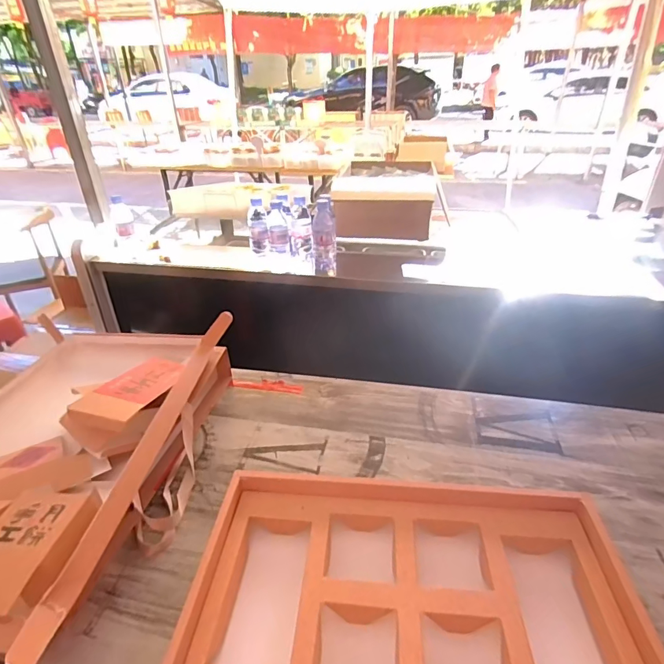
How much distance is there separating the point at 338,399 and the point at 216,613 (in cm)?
43.1

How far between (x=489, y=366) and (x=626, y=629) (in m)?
0.755

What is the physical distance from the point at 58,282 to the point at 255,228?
56.83 inches

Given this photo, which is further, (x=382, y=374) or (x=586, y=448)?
(x=382, y=374)

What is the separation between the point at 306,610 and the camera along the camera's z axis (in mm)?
469

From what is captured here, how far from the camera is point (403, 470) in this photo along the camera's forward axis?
26.83 inches

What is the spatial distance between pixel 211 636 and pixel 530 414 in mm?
621

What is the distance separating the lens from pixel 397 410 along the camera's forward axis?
0.802 metres

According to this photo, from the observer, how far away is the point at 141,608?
1.677 ft

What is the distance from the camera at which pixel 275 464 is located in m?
0.703

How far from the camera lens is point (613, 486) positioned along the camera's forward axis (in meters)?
0.644

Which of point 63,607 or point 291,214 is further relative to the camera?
point 291,214

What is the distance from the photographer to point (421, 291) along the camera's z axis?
1159 mm

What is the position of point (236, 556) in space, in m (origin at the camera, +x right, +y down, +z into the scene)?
(-0.120, 0.282, 0.534)

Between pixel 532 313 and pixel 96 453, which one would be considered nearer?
pixel 96 453

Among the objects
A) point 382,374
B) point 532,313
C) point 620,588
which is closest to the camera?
point 620,588

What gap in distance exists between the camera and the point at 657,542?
567 millimetres

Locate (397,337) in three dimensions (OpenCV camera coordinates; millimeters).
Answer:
(192, 16, 1244)

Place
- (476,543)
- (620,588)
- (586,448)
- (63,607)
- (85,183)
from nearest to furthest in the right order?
(63,607) → (620,588) → (476,543) → (586,448) → (85,183)

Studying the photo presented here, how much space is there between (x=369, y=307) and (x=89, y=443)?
86.6 cm

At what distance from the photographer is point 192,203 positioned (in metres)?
1.678

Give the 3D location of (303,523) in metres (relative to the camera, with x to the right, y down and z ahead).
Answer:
(-0.039, 0.258, 0.573)
